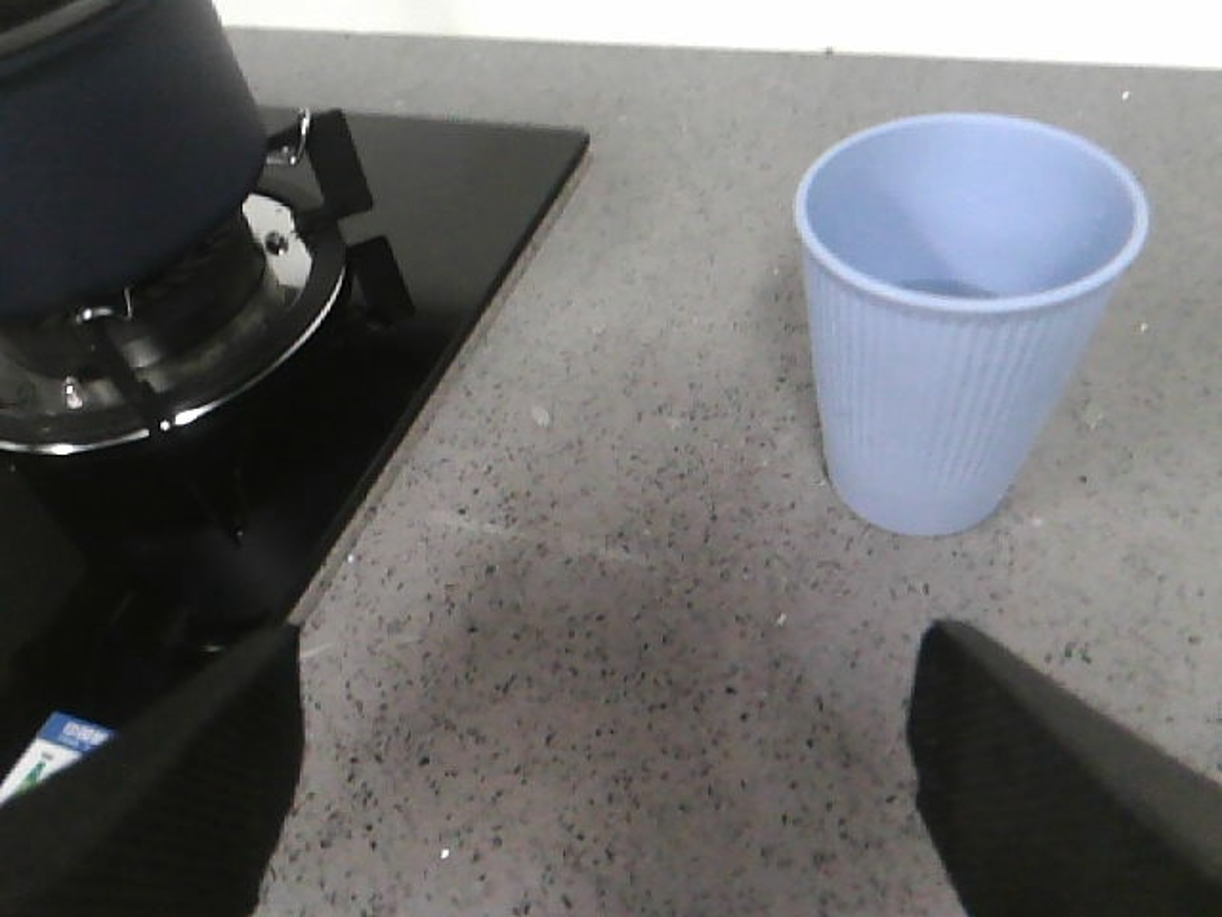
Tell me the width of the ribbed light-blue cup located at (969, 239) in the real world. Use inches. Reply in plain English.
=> To fit around the ribbed light-blue cup located at (969, 239), the fingers should spread 3 inches.
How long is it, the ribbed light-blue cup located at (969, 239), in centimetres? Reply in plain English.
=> The longest side of the ribbed light-blue cup located at (969, 239) is approximately 11 centimetres.
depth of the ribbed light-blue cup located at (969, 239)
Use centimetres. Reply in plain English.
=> The estimated depth of the ribbed light-blue cup located at (969, 239) from the camera is 28 centimetres.
